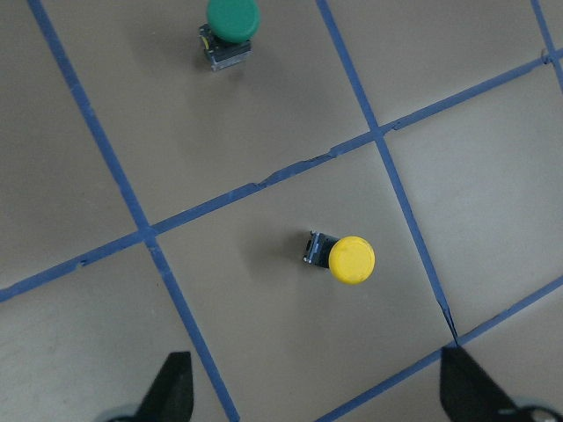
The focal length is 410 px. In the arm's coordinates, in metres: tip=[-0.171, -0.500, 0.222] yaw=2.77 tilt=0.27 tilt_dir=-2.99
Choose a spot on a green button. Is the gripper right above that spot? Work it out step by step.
Green button: pixel (233, 19)
Where the gripper would land: (241, 280)
Gap right in the picture ≈ -0.013 m
Gap up in the picture ≈ 0.200 m
Picture right, in the arm's axes = (cos(yaw), sin(yaw)) = (cos(2.77), sin(2.77)) = (-0.932, 0.363)
Picture up, in the arm's axes = (-sin(yaw), cos(yaw)) = (-0.363, -0.932)
Move = gap right × picture right + gap up × picture up = -0.013 × (-0.932, 0.363) + 0.200 × (-0.363, -0.932) = (-0.060, -0.191) m
Target = tip + move = (-0.171, -0.500) + (-0.060, -0.191) = (-0.231, -0.691) m
Distance to move = √((-0.060)² + (-0.191)²) = 0.200 m
Lined up (within 0.02 m)? 0.200 ≥ 0.02, so no
